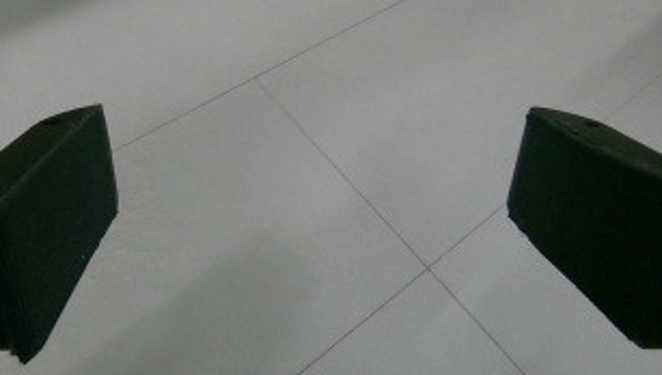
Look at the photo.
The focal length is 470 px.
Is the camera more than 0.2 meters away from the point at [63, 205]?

nope

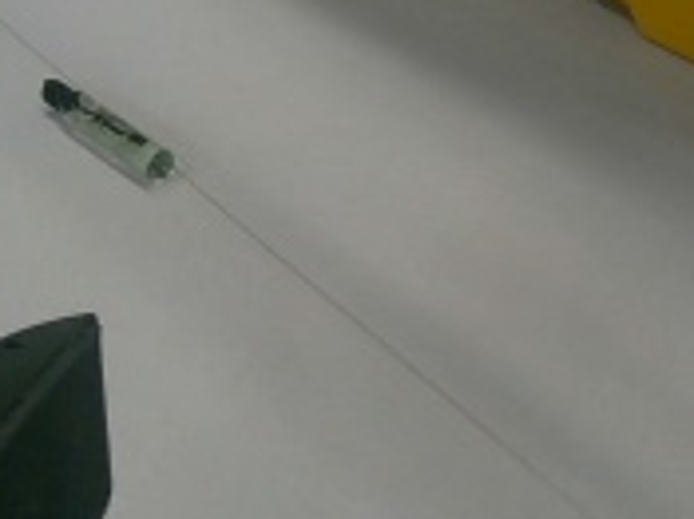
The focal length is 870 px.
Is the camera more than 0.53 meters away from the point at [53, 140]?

nope

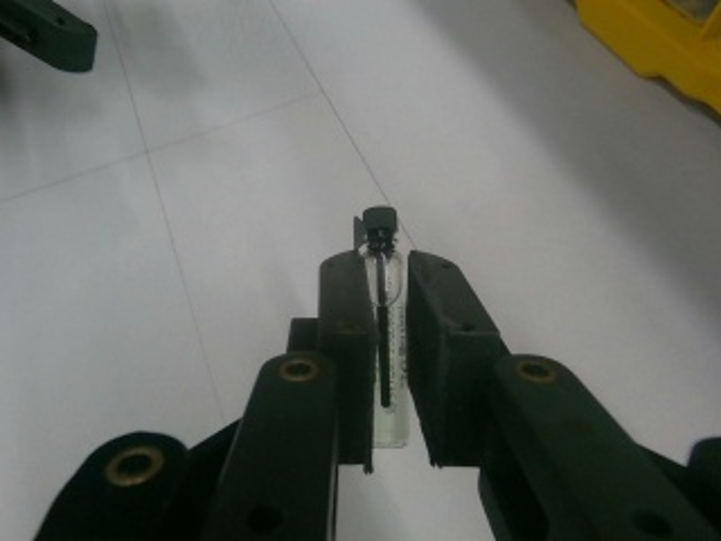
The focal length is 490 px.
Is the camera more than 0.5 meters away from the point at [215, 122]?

nope

